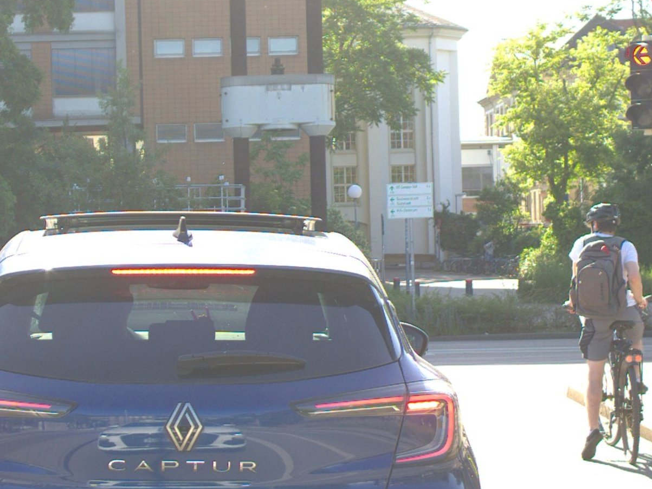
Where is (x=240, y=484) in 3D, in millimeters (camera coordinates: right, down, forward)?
(-224, 629, 4876)

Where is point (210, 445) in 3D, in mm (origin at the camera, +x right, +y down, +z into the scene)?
(-299, 516, 4796)

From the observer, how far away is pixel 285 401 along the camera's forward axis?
493 centimetres

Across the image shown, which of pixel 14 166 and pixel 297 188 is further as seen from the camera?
pixel 297 188

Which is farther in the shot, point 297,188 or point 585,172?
point 585,172

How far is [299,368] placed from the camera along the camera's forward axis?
196 inches

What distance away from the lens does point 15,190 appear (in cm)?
5397

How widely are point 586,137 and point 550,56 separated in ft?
14.0

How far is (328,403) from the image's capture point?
4974 mm

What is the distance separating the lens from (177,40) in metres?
79.7

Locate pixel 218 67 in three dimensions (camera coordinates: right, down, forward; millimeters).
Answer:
(-4583, -7531, 79451)

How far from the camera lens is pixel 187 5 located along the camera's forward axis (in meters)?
79.4

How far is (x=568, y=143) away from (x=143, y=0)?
19.0 m

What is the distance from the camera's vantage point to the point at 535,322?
39947 millimetres

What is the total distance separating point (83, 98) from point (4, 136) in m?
17.1

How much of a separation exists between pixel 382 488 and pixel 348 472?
0.34ft

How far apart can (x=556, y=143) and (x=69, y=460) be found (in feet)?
239

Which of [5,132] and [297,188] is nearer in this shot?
[5,132]

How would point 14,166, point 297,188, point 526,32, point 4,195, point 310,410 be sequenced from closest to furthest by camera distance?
1. point 310,410
2. point 4,195
3. point 14,166
4. point 297,188
5. point 526,32

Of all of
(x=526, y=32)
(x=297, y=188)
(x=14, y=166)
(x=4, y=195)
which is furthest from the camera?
(x=526, y=32)

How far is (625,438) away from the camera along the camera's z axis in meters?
13.2

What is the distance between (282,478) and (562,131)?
71860 mm

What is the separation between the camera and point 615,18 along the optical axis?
6929 cm
